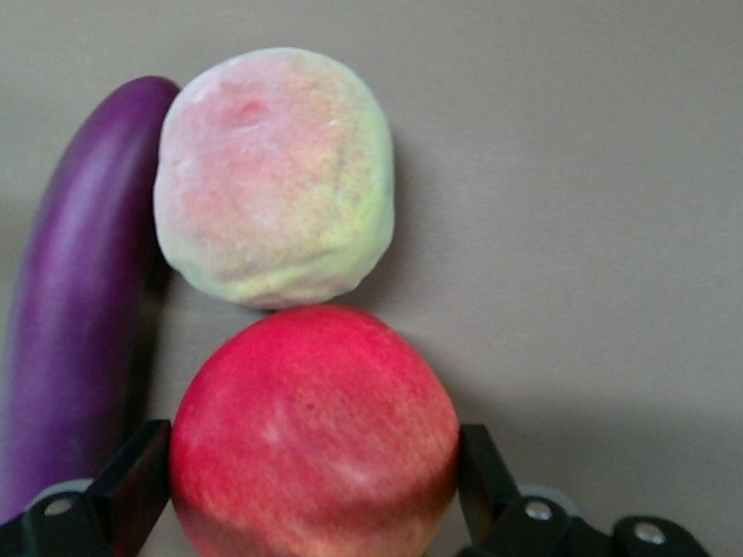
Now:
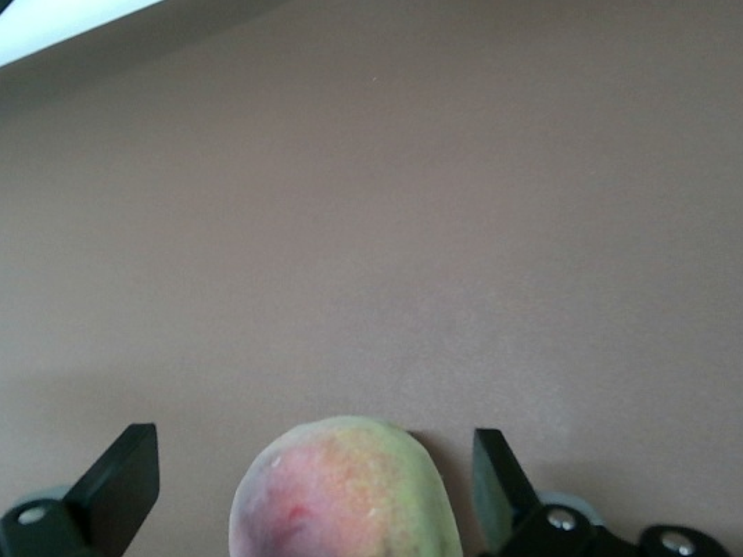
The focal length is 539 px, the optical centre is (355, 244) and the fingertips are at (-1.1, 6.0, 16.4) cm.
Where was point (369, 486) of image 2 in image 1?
[334, 101]
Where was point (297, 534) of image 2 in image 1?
[248, 127]
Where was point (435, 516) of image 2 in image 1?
[386, 158]
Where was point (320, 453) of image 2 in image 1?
[287, 62]
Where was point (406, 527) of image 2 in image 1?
[363, 149]
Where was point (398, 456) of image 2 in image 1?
[364, 93]
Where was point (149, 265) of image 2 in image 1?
out of view
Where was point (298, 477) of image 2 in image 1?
[258, 76]
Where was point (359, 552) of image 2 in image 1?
[313, 151]
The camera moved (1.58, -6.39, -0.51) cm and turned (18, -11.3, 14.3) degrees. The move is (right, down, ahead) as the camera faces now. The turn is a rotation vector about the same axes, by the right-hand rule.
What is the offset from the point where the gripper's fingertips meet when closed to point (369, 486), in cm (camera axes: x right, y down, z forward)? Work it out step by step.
Same point in image 1: (334, 101)
Lens distortion: small
Without the rotation = (334, 101) rotated by (-18, 11.3, -14.3) degrees = (427, 268)
Parallax in y = 268 − 486 = -218 px
Pixels from centre = 268 − 244 = 24 px
Depth = (focal length × move down − pixels from centre × move ahead) ÷ parallax = (539 × (-6.39) − 24 × (-0.51)) ÷ (-218) = (-3444.21 − (-12.24)) ÷ (-218) = -3431.97 ÷ (-218) = 15.7 cm
Right of the camera = (x − centre x) × depth ÷ focal length = (369 − 355) × 15.7 ÷ 539 = 0.4 cm
Down from the camera = (y − centre y) × depth ÷ focal length = (486 − 244) × 15.7 ÷ 539 = 7.0 cm
Offset = (right, down, depth) − fingertips = (0.4, 7.0, 15.7) − (-1.1, 6.0, 16.4) = (1.5, 1.0, -0.7) cm
Between the fingers? maybe
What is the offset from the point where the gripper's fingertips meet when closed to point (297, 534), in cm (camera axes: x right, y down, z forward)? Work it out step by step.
Same point in image 1: (248, 127)
Lens distortion: small
Without the rotation = (248, 127) rotated by (-18, 11.3, -14.3) degrees = (352, 314)
Parallax in y = 314 − 534 = -220 px
Pixels from centre = 314 − 244 = 70 px
Depth = (focal length × move down − pixels from centre × move ahead) ÷ parallax = (539 × (-6.39) − 70 × (-0.51)) ÷ (-220) = (-3444.21 − (-35.7)) ÷ (-220) = -3408.51 ÷ (-220) = 15.5 cm
Right of the camera = (x − centre x) × depth ÷ focal length = (297 − 355) × 15.5 ÷ 539 = -1.7 cm
Down from the camera = (y − centre y) × depth ÷ focal length = (534 − 244) × 15.5 ÷ 539 = 8.3 cm
Offset = (right, down, depth) − fingertips = (-1.7, 8.3, 15.5) − (-1.1, 6.0, 16.4) = (-0.6, 2.3, -0.9) cm
Between the fingers? no
